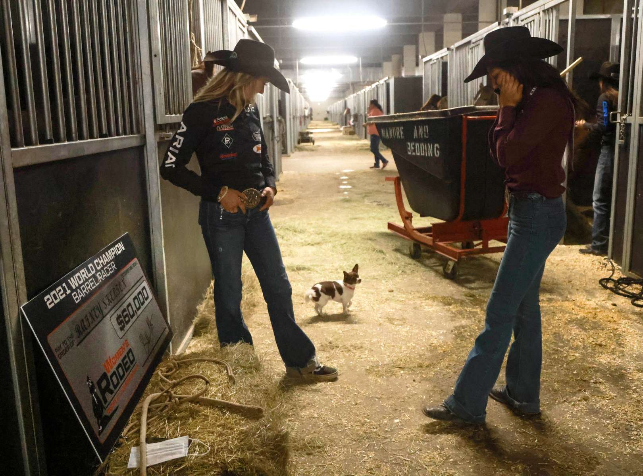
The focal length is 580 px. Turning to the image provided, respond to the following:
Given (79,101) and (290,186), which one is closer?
(79,101)

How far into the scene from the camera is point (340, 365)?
3.51 m

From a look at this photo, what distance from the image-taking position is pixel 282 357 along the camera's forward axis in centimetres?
324

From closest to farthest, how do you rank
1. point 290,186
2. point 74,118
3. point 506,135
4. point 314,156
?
point 74,118 → point 506,135 → point 290,186 → point 314,156

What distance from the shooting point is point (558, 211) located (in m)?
2.52

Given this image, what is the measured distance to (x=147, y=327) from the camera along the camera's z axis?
263 centimetres

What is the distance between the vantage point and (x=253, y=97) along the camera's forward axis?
2.91 m

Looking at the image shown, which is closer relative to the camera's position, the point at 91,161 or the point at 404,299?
the point at 91,161

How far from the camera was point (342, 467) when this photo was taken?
97.6 inches

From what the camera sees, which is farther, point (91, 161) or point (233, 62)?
point (233, 62)

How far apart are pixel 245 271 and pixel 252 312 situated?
3.32 ft

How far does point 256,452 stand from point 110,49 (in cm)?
185

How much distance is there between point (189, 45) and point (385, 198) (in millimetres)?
6270

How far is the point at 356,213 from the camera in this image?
340 inches

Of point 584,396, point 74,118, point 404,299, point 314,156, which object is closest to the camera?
point 74,118

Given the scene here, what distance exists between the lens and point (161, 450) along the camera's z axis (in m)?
1.98

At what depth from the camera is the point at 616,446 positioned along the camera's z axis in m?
2.62

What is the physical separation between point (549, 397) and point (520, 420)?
1.07ft

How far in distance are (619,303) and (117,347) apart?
12.6 feet

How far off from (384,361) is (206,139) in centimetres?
172

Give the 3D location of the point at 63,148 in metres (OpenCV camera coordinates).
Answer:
(-0.87, -0.30, 1.98)

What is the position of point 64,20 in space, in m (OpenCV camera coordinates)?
(-0.91, -0.77, 2.07)

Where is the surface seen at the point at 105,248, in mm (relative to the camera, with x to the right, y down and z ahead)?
(-868, 44, 2350)
